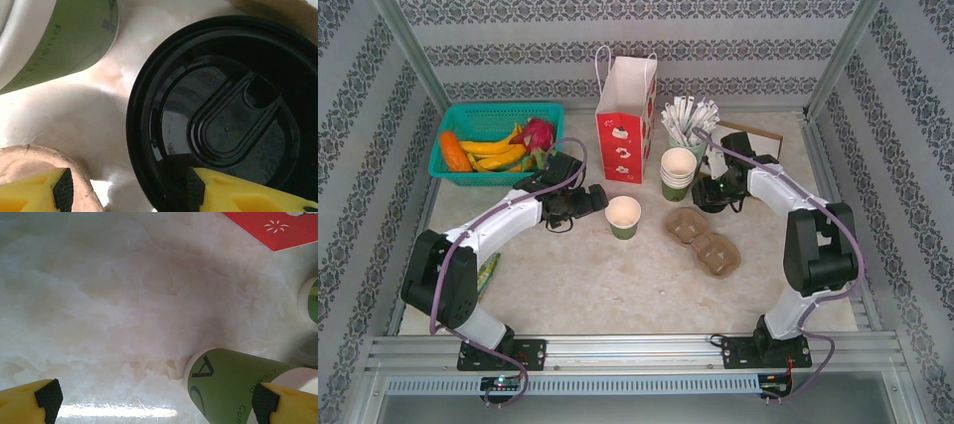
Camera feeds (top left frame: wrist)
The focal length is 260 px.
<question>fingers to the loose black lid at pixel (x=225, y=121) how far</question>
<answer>0.061 m in a straight line.</answer>
